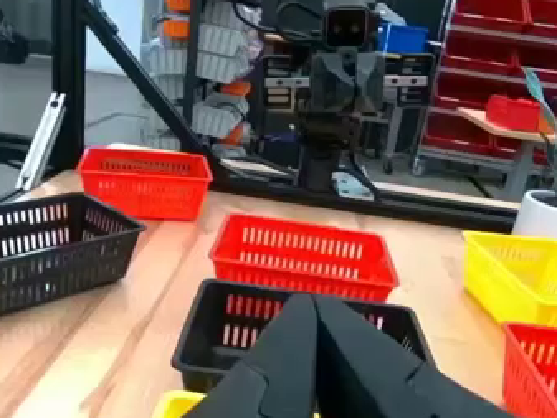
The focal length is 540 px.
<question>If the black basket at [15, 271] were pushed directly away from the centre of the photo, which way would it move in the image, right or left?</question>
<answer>Left</answer>
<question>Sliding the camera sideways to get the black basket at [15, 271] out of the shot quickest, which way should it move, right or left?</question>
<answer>Right</answer>
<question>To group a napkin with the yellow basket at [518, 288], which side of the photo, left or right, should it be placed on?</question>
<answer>Right</answer>
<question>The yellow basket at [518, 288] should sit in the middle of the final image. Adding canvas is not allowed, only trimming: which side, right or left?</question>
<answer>Left</answer>
